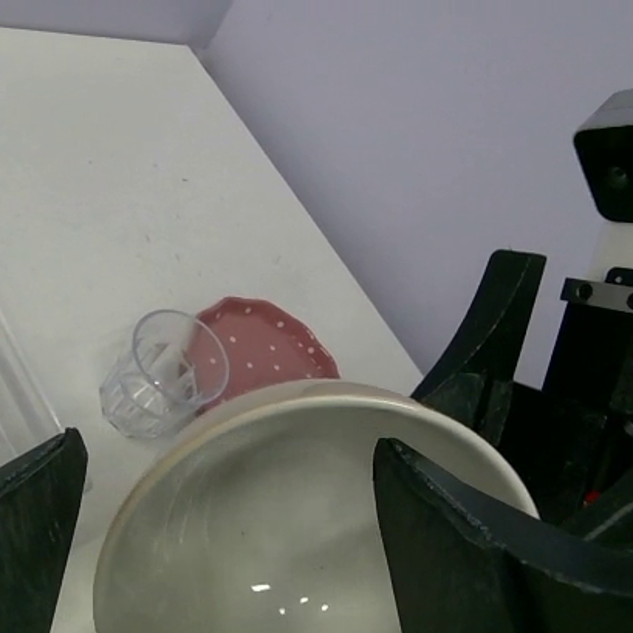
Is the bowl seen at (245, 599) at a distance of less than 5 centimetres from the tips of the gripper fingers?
No
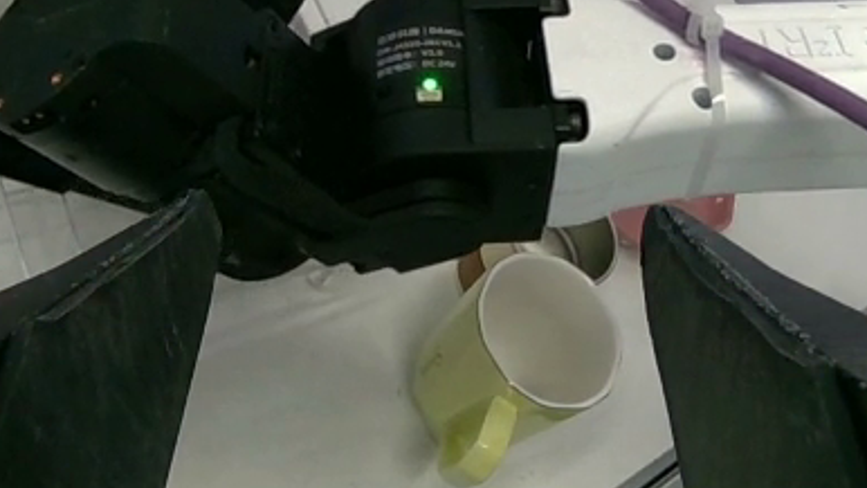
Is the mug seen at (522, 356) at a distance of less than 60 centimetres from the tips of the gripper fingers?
Yes
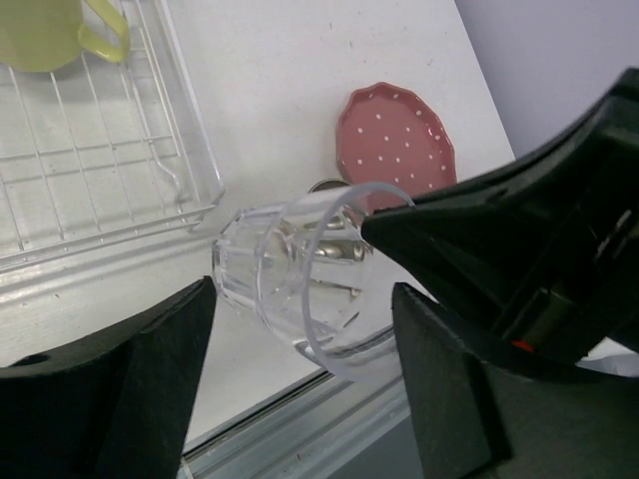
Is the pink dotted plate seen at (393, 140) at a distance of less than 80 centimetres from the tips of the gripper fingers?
Yes
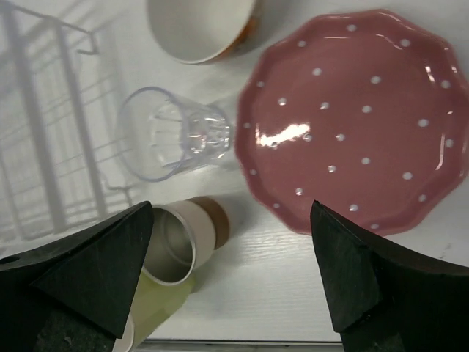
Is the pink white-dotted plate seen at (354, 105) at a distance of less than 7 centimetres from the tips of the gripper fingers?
No
